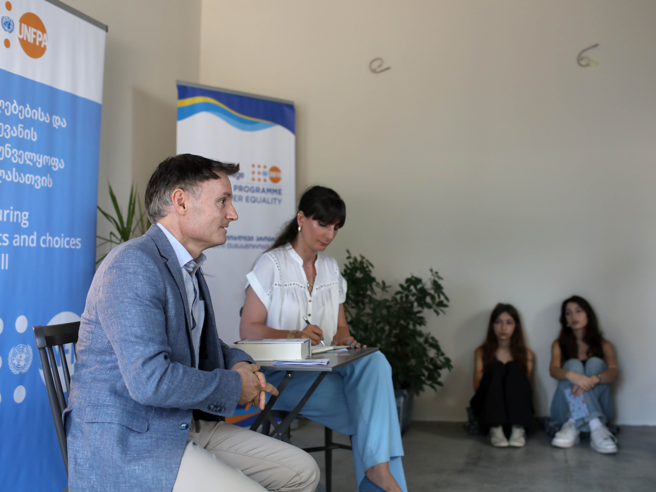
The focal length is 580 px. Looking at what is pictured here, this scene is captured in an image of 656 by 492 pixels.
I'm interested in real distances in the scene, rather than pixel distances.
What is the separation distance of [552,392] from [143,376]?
12.2 feet

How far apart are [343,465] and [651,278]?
2664 millimetres

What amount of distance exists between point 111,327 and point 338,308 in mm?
1602

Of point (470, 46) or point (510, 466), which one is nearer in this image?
point (510, 466)

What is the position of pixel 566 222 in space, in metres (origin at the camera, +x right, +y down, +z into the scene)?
(1.82, -0.18, 4.31)

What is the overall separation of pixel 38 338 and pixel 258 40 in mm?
3879

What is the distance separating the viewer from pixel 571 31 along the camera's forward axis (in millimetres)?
4353

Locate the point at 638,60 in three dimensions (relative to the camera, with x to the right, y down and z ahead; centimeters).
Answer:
(234, -139, 425)

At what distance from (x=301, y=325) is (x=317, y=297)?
16 cm

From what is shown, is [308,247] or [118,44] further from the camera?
[118,44]

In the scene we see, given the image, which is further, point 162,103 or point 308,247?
point 162,103

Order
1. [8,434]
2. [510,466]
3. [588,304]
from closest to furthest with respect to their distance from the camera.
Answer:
[8,434] → [510,466] → [588,304]

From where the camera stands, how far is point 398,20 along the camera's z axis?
15.3 ft

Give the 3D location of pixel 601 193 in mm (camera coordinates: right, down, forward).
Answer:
(2066, -397, 4266)

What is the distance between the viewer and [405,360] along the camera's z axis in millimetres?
4024

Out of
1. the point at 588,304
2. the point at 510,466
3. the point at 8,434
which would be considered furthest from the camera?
the point at 588,304

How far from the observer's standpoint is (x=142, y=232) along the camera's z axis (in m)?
3.76

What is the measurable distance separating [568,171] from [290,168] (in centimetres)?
213

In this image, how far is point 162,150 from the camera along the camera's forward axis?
433 centimetres

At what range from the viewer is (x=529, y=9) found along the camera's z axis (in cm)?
441

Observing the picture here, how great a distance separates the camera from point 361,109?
4703 mm

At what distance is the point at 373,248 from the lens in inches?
183

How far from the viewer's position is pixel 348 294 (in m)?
4.09
